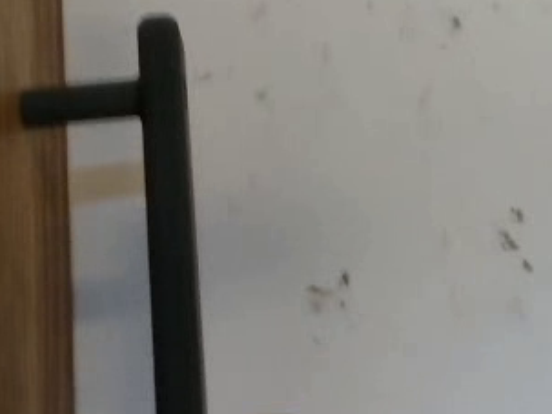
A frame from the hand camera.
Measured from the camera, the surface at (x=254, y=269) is 42.3 centimetres away.
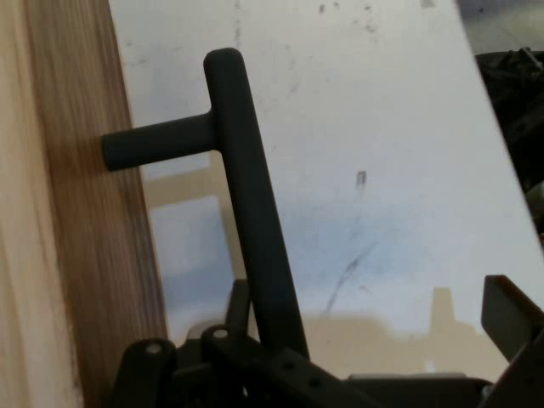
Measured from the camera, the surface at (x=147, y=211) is 24.7 centimetres away.
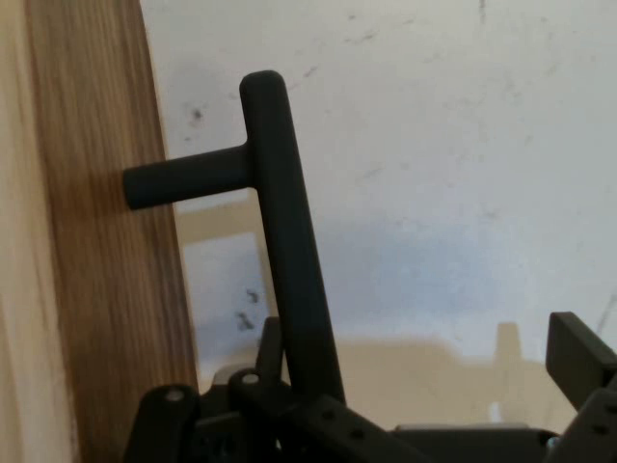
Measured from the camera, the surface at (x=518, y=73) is 25.0 centimetres away.
